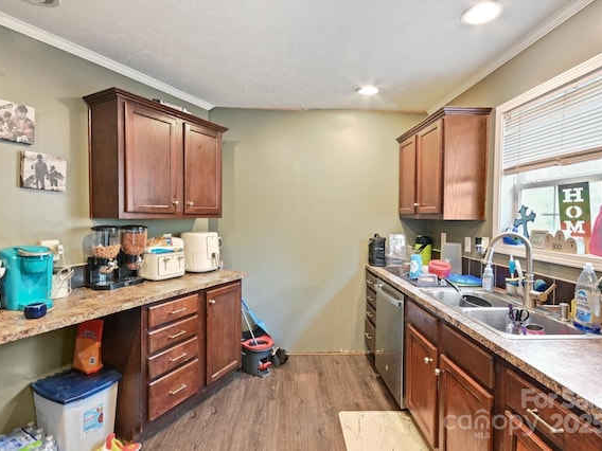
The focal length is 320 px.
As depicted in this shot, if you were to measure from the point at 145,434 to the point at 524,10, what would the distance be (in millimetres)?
3337

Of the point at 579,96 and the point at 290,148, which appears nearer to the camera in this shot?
the point at 579,96

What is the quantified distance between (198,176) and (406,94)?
201 cm

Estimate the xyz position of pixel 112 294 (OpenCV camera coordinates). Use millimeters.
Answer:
(-1199, 442, 1972)

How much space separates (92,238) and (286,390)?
1919 mm

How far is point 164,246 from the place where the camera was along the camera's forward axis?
2.41m

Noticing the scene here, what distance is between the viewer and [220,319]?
254cm

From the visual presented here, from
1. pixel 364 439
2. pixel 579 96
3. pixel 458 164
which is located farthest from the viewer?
pixel 458 164

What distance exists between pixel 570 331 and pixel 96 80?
3.17 meters

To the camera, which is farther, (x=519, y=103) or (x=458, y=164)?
(x=458, y=164)

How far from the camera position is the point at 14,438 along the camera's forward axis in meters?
1.65

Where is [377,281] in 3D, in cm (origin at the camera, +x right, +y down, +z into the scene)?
(70, 51, 292)

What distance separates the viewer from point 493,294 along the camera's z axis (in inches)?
79.9

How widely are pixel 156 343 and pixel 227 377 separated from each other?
0.95 m

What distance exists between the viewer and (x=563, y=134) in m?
1.82

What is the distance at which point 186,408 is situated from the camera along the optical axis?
7.55 feet

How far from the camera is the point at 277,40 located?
2.01 m

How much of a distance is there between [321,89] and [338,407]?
8.55 feet

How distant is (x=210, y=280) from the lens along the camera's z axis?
2459 millimetres

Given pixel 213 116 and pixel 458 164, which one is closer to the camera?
pixel 458 164

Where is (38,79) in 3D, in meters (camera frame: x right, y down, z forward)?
(-1.63, -0.91, 1.91)

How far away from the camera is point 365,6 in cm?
169

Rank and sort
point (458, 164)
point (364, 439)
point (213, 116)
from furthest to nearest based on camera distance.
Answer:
point (213, 116)
point (458, 164)
point (364, 439)
